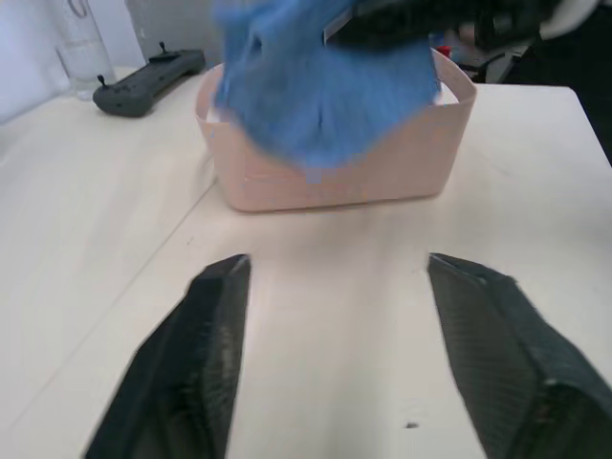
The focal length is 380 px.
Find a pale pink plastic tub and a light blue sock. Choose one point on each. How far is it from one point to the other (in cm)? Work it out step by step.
Pale pink plastic tub: pixel (264, 177), depth: about 31.6 cm
Light blue sock: pixel (313, 102), depth: about 21.8 cm
Difference across the image: about 4.9 cm
Depth difference = 31.6 - 21.8 = 9.8 cm
Total distance = sqrt(difference across the image^2 + depth difference^2) = sqrt(4.9^2 + 9.8^2) = 11.0 cm
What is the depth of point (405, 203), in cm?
35.8
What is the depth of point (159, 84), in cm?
59.5
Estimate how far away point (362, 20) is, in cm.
19.1
